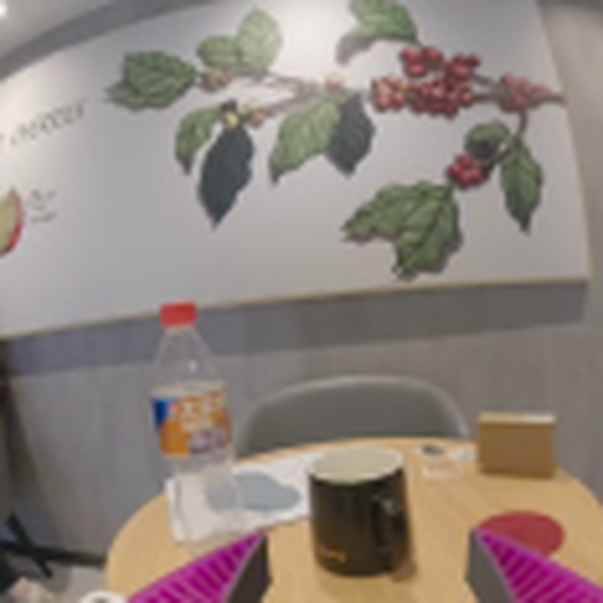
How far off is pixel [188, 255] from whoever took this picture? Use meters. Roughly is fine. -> 1.47 meters
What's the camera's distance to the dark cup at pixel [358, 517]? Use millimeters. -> 331 millimeters
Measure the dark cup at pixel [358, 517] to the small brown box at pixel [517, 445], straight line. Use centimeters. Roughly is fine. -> 27 centimeters
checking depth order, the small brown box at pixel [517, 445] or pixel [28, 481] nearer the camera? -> The small brown box at pixel [517, 445]
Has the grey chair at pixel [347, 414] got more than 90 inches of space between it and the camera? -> No
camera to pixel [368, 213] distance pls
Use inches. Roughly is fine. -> 56 inches
